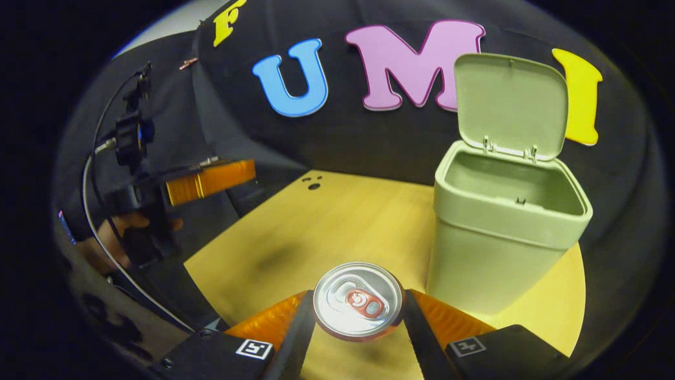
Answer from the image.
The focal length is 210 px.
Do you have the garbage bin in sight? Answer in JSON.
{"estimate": true}
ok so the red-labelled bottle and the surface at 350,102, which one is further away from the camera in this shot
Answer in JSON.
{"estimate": null}
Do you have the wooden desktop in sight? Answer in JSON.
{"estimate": true}
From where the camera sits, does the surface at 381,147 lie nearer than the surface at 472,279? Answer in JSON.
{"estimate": false}
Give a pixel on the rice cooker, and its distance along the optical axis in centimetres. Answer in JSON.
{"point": null, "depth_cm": null}
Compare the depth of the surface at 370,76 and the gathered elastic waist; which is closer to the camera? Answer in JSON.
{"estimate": null}
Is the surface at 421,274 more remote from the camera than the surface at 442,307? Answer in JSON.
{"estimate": true}
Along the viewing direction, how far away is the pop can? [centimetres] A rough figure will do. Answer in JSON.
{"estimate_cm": 11}
